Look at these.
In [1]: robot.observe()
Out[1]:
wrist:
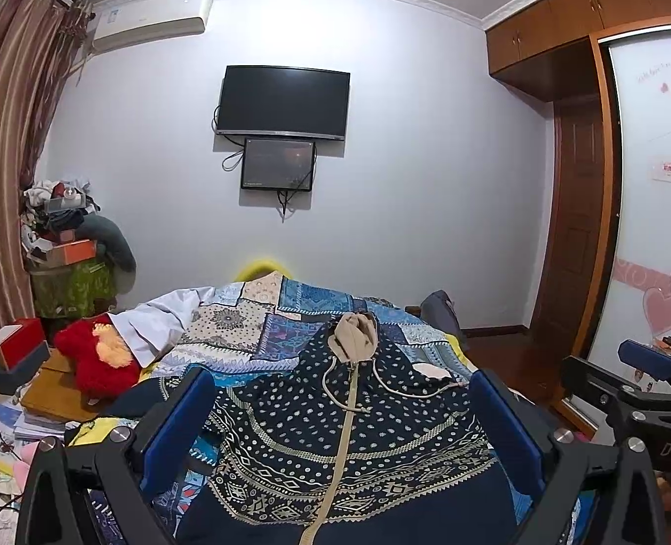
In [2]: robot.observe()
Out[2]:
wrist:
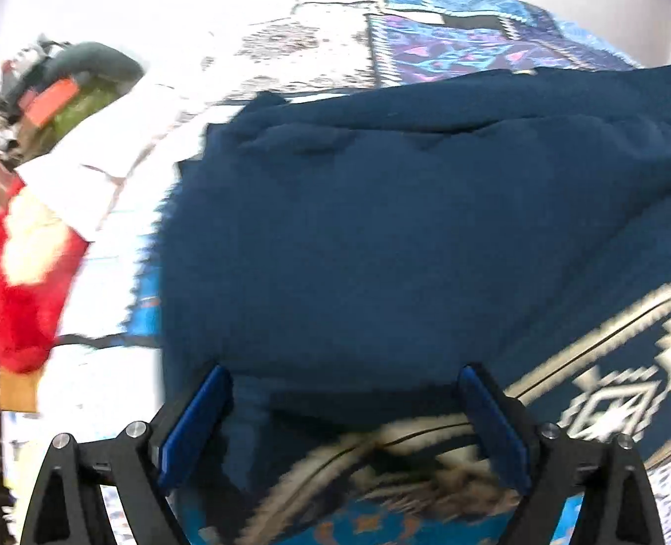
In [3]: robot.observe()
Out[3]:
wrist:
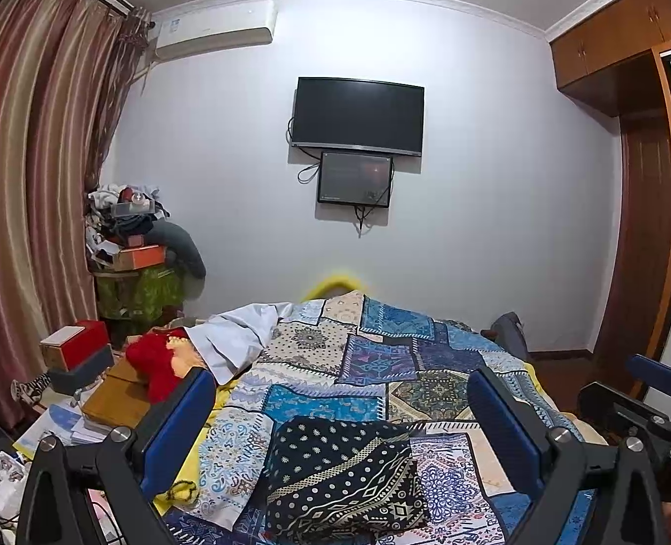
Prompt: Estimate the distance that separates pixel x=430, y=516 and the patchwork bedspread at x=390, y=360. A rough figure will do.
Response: Approximately 21in

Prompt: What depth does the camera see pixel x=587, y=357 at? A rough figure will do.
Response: Approximately 71in

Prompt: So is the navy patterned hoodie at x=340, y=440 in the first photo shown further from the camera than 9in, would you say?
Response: Yes

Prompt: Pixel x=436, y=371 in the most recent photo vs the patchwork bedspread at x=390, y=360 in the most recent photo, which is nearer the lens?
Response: Pixel x=436, y=371 in the most recent photo

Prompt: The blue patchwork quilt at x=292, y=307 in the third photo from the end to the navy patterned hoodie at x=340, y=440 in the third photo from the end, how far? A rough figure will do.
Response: Approximately 24in

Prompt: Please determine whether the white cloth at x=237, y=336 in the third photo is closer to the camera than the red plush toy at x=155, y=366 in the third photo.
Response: No

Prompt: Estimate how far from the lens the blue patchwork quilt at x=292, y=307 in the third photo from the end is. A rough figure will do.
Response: Approximately 40in

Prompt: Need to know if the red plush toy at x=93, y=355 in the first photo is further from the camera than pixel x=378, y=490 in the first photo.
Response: Yes

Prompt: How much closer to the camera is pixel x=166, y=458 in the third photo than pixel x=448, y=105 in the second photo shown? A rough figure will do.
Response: 2in

